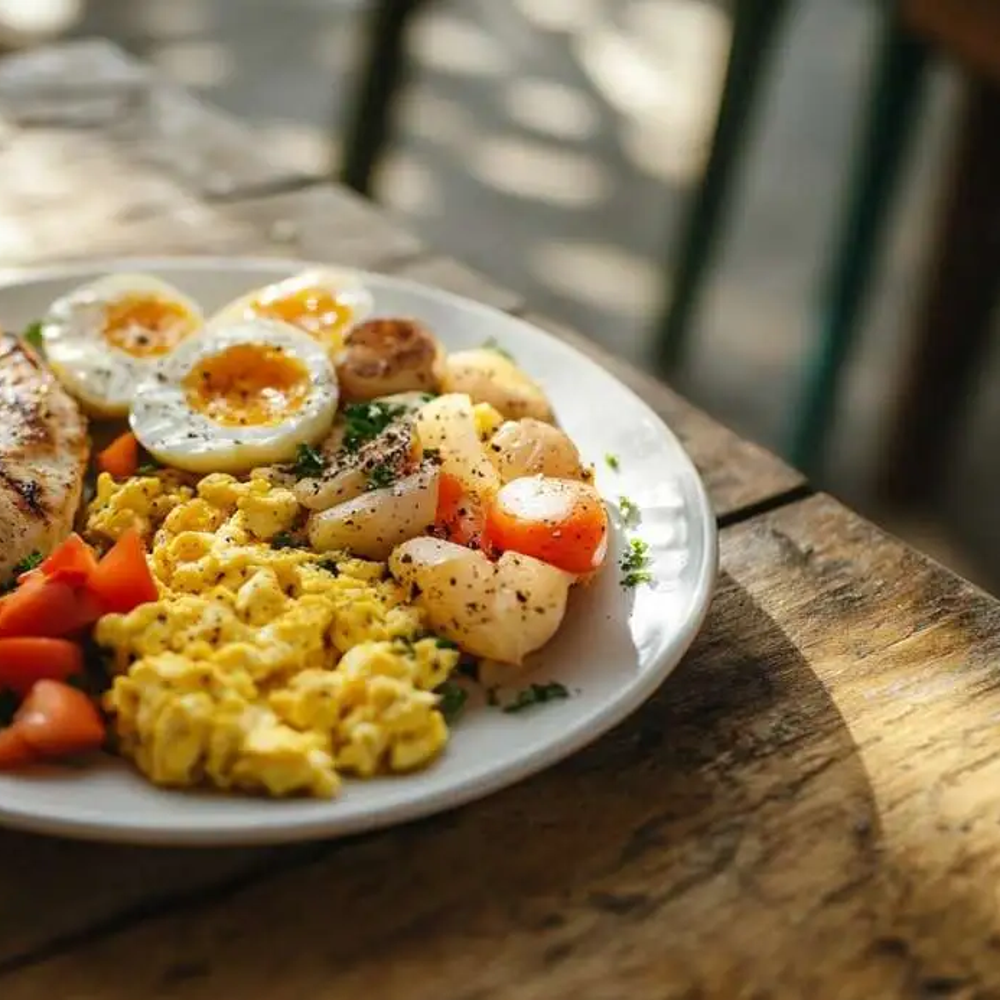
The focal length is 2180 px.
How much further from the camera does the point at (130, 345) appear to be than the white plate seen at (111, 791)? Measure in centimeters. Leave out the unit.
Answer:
16
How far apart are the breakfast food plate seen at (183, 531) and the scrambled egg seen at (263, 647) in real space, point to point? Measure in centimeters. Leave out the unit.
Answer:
6
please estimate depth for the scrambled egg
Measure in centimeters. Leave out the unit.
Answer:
53
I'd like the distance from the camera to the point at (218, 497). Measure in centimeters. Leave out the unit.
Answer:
59
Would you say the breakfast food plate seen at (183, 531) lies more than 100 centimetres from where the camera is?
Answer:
No.
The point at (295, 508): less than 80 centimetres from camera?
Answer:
Yes.
